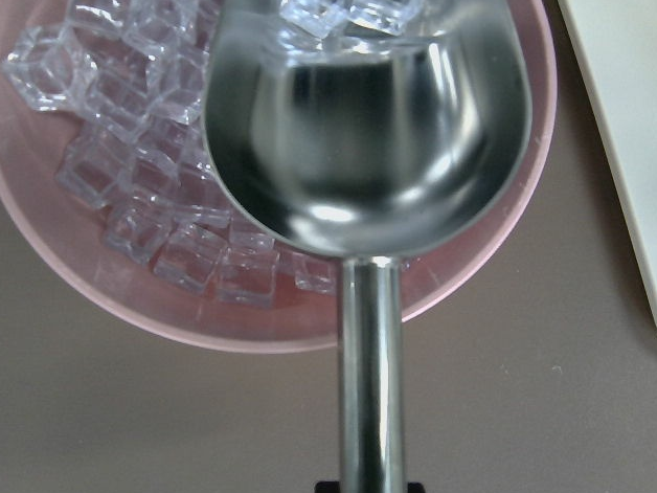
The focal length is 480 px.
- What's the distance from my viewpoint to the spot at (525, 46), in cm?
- 19.4 centimetres
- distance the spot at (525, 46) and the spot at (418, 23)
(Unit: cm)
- 8.0 centimetres
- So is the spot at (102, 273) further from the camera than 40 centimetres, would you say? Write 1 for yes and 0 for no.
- 0
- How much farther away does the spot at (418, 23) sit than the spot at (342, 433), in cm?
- 3.2 centimetres
